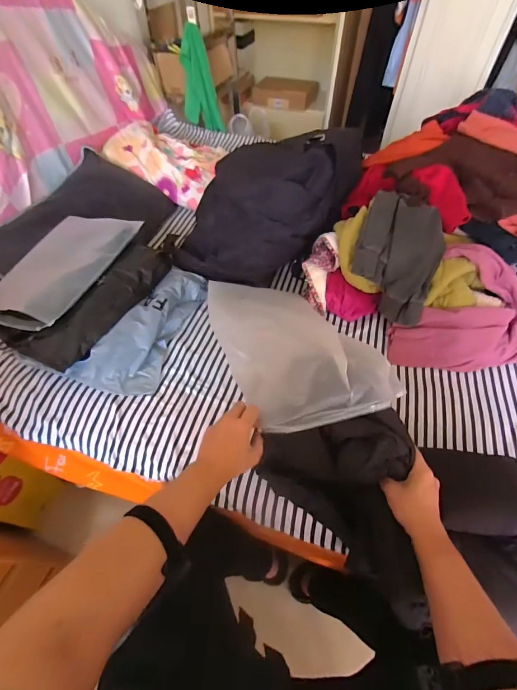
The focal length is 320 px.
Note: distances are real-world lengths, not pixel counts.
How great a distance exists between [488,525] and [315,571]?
532mm

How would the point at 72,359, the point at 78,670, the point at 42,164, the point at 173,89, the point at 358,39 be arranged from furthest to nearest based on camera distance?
the point at 358,39
the point at 173,89
the point at 42,164
the point at 72,359
the point at 78,670

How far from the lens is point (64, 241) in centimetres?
85.8

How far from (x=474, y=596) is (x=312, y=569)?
593 millimetres

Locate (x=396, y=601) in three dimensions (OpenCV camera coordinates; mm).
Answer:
(188, 349, 437)

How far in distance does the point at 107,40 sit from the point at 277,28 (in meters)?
1.347

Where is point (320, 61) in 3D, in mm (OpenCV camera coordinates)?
(384, -1740, 1970)

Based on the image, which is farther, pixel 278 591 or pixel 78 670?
pixel 278 591

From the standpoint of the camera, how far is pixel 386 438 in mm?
465

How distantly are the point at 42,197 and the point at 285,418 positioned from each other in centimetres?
113.3

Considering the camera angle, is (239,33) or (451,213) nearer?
(451,213)

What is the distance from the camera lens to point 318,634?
2.774ft

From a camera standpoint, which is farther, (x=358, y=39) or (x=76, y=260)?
(x=358, y=39)

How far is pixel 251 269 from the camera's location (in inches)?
36.74

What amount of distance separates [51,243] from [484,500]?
43.74 inches

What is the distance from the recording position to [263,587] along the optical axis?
92.3cm

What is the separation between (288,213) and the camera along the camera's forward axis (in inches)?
32.30

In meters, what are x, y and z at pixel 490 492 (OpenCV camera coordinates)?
(0.361, 0.228, 0.497)

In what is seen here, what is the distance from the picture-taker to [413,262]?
2.460 ft

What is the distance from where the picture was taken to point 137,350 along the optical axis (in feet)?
2.538

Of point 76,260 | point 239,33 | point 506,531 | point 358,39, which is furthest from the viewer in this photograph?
point 239,33

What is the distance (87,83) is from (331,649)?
188.5 centimetres

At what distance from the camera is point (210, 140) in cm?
147.8
